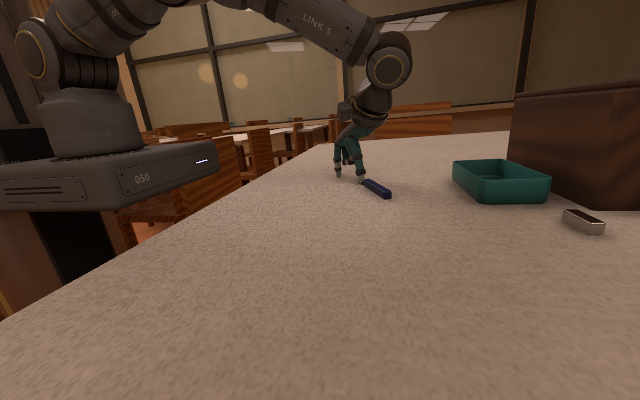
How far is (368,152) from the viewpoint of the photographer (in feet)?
2.840

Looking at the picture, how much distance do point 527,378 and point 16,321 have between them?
1.132 ft

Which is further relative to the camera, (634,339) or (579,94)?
(579,94)

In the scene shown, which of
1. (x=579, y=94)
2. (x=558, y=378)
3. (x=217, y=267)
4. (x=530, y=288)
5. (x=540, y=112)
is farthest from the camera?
(x=540, y=112)

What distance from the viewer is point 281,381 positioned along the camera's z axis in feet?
0.436

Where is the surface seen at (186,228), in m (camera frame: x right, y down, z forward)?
(-0.185, 0.039, 0.351)

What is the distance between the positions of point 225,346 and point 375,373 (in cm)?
9.1

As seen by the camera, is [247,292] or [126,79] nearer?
[247,292]

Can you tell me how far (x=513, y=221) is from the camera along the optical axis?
0.283 metres

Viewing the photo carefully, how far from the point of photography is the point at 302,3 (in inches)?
12.68

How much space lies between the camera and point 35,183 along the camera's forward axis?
0.399 m

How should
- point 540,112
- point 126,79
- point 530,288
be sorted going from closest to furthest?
point 530,288
point 540,112
point 126,79

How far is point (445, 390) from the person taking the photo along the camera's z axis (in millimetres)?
122

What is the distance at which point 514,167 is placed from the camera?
0.390m

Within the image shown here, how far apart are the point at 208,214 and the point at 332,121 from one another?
3.283m

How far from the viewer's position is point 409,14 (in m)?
3.829

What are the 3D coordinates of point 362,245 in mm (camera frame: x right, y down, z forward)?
(44, 47, 262)

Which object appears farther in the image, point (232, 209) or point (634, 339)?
point (232, 209)

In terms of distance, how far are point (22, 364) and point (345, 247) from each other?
241mm

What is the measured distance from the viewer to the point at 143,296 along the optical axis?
21.3 centimetres

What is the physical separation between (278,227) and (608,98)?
15.29 inches

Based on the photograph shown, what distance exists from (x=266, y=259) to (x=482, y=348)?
0.183m

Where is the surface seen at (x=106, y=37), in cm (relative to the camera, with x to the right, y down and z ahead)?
(-31.5, -23.9, 37.4)
